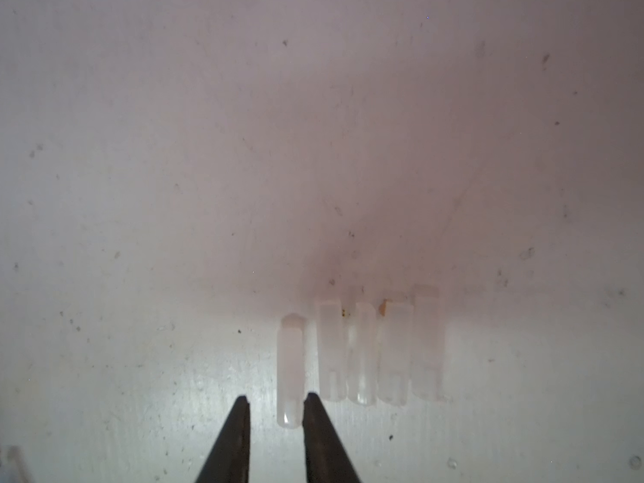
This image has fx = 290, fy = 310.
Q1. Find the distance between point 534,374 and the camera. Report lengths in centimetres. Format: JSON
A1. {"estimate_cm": 14.5}

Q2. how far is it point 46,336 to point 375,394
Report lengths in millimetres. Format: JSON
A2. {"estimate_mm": 170}

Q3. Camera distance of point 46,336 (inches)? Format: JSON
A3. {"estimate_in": 5.2}

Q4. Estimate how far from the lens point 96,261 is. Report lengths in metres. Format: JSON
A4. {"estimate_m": 0.130}

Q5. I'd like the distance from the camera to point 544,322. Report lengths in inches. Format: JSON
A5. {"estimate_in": 5.6}

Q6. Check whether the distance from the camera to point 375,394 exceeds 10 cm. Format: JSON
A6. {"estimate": true}

